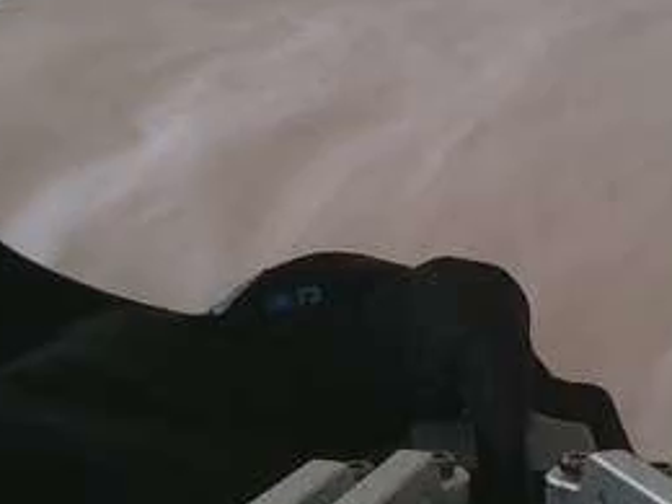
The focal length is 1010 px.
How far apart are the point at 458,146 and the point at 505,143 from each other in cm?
1.8

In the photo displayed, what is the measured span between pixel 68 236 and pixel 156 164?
1.86 inches

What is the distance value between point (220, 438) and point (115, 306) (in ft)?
0.206

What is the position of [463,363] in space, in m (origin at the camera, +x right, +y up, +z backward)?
(0.027, -0.023, -0.210)

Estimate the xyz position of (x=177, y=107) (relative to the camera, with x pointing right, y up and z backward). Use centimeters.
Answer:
(-6.0, 5.6, -39.8)

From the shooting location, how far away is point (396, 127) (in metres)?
0.387

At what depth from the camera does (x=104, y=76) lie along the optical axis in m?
0.410

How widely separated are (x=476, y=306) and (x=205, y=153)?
7.00 inches

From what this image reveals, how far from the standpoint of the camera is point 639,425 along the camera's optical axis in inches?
10.94

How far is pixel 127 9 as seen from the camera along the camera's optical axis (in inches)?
17.70

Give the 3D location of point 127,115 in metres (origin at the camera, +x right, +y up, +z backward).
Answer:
(-0.078, 0.052, -0.392)

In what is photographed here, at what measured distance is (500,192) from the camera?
356 millimetres

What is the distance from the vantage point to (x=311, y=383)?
239mm

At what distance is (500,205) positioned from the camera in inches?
13.82

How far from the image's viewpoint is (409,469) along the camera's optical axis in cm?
16.1

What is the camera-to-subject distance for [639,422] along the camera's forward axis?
27.9 cm

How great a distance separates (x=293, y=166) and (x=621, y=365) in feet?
0.458

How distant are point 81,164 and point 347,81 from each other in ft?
0.369
